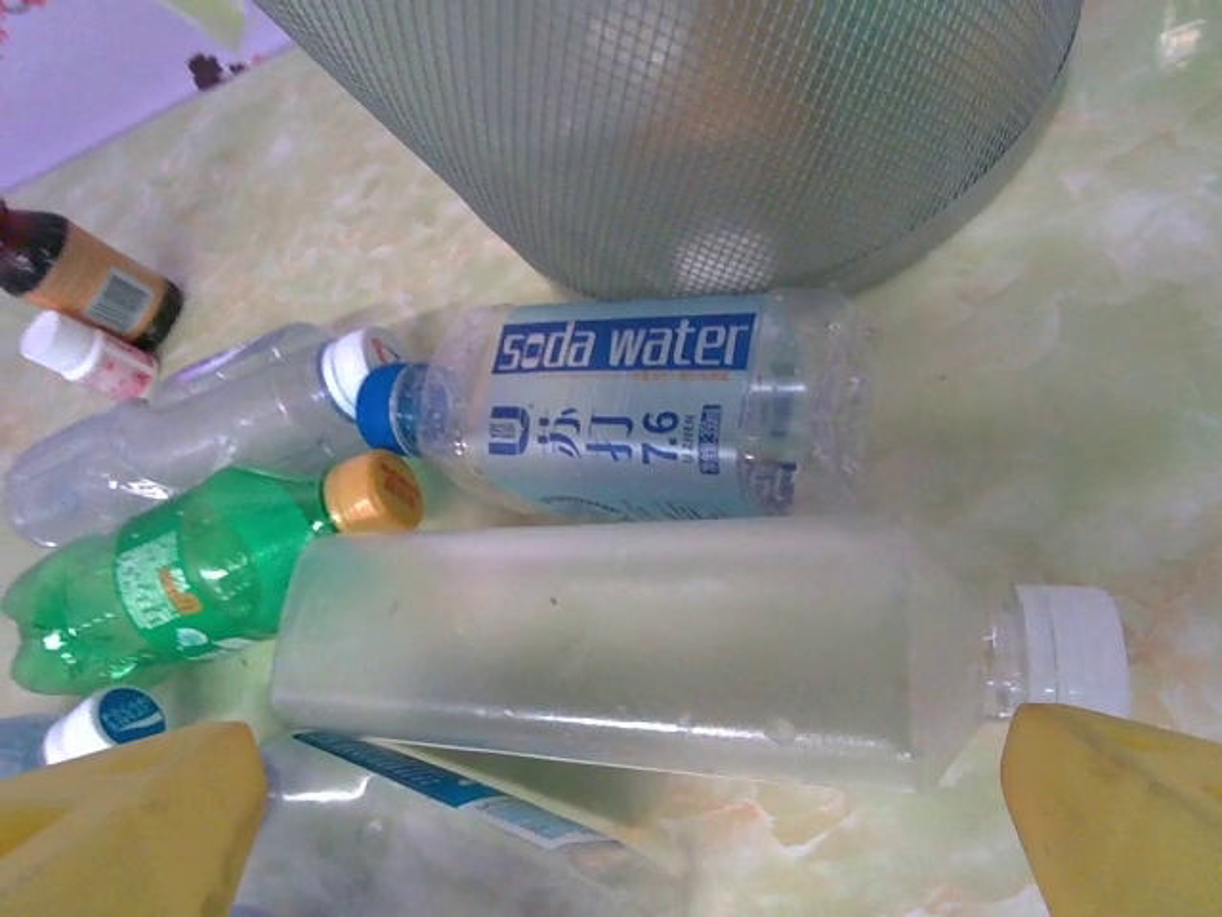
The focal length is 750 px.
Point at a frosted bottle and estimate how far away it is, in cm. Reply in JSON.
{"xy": [812, 650], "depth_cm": 14.7}
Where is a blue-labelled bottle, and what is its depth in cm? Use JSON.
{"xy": [711, 405], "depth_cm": 17.6}
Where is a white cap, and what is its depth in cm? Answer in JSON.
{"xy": [1072, 621], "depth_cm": 14.4}
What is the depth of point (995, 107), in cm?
19.1
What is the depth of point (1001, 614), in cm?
15.5
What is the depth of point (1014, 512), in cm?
19.2
